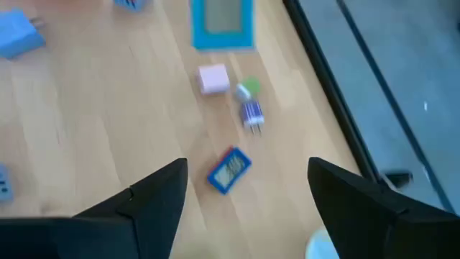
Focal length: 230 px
Estimate the blue digital clock near (233, 165)'s real width, not how big it looks in the image.
Answer: Around 35 mm.
I'm curious how long the blue digital clock near (233, 165) is.
Answer: Around 63 mm.
